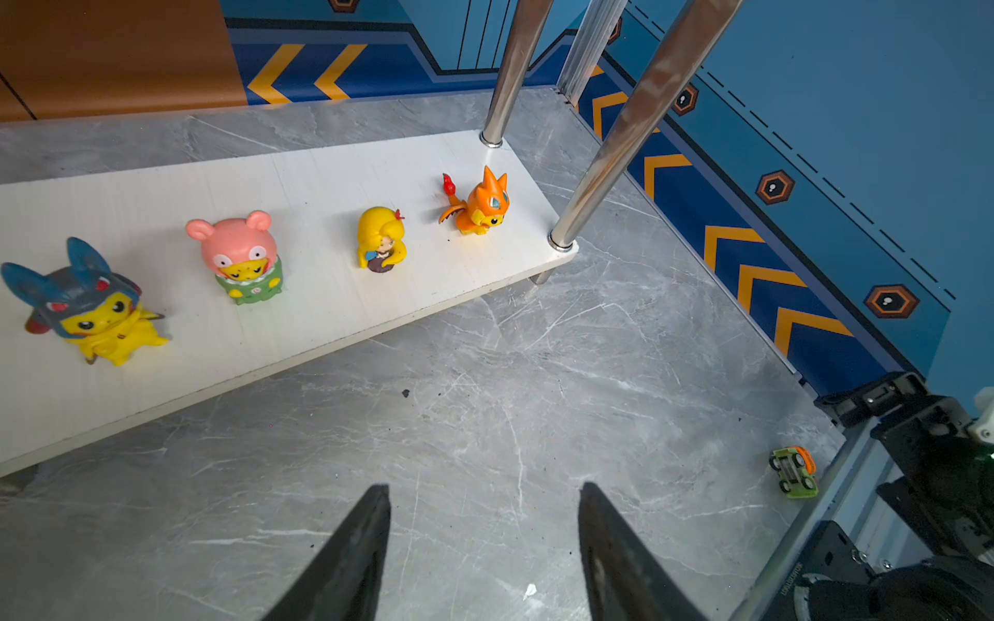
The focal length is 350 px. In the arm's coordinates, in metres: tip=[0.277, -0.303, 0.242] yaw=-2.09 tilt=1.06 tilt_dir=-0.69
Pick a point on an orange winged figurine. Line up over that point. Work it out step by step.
Orange winged figurine: pixel (479, 202)
Going straight down, the gripper lands at: (399, 530)
Offset right in the image ≈ 0.031 m
Offset up in the image ≈ 0.231 m
Image right, in the arm's axes = (cos(yaw), sin(yaw)) = (cos(-2.09), sin(-2.09)) = (-0.496, -0.868)
Image up, in the arm's axes = (-sin(yaw), cos(yaw)) = (0.868, -0.496)
Move = offset right × image right + offset up × image up = 0.031 × (-0.496, -0.868) + 0.231 × (0.868, -0.496) = (0.185, -0.141) m
Target = tip + move = (0.277, -0.303) + (0.185, -0.141) = (0.462, -0.444) m
Distance to move = √(0.185² + (-0.141)²) = 0.233 m
Lined up already (within 0.02 m)? 0.233 ≥ 0.02, so no
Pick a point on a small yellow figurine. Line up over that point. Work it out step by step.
Small yellow figurine: pixel (381, 239)
Going straight down, the gripper lands at: (399, 530)
Offset right in the image ≈ -0.045 m
Offset up in the image ≈ 0.177 m
Image right, in the arm's axes = (cos(yaw), sin(yaw)) = (cos(-2.09), sin(-2.09)) = (-0.496, -0.868)
Image up, in the arm's axes = (-sin(yaw), cos(yaw)) = (0.868, -0.496)
Move = offset right × image right + offset up × image up = -0.045 × (-0.496, -0.868) + 0.177 × (0.868, -0.496) = (0.176, -0.049) m
Target = tip + move = (0.277, -0.303) + (0.176, -0.049) = (0.453, -0.352) m
Distance to move = √(0.176² + (-0.049)²) = 0.183 m
Lined up already (within 0.02 m)? 0.183 ≥ 0.02, so no
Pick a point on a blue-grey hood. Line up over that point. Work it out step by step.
Blue-grey hood: pixel (86, 307)
Going straight down, the gripper lands at: (399, 530)
Offset right in the image ≈ -0.188 m
Offset up in the image ≈ 0.094 m
Image right, in the arm's axes = (cos(yaw), sin(yaw)) = (cos(-2.09), sin(-2.09)) = (-0.496, -0.868)
Image up, in the arm's axes = (-sin(yaw), cos(yaw)) = (0.868, -0.496)
Move = offset right × image right + offset up × image up = -0.188 × (-0.496, -0.868) + 0.094 × (0.868, -0.496) = (0.175, 0.117) m
Target = tip + move = (0.277, -0.303) + (0.175, 0.117) = (0.452, -0.186) m
Distance to move = √(0.175² + 0.117²) = 0.211 m
Lined up already (within 0.02 m)? 0.211 ≥ 0.02, so no
